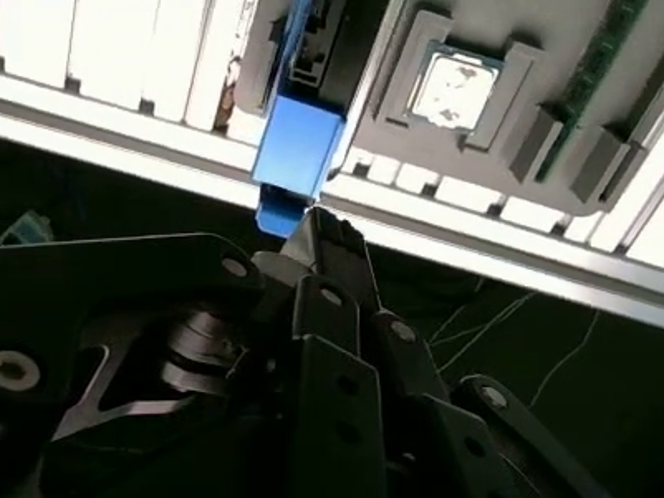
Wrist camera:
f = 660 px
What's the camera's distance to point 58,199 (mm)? ~1252 millimeters
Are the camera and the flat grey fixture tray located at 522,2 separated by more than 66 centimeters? no
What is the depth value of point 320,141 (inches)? ~7.5 inches
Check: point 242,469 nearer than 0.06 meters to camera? no
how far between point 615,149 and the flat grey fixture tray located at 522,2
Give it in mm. ~84 millimeters
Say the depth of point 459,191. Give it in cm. ~37.3 centimeters
